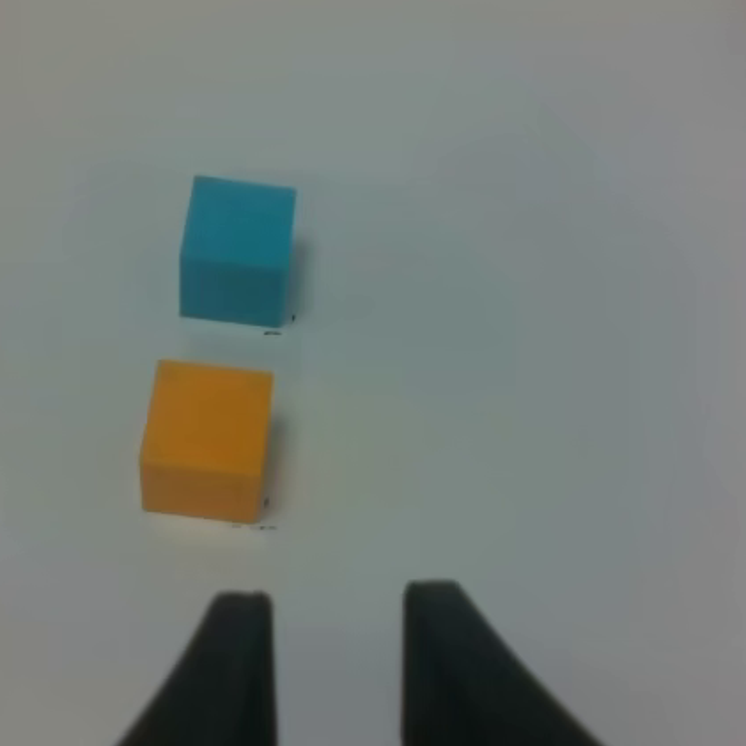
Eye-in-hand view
Input: Which is closer to the manipulator's fingertips, the orange block @ (208, 419) or the teal-blue cube @ (236, 261)?
Output: the orange block
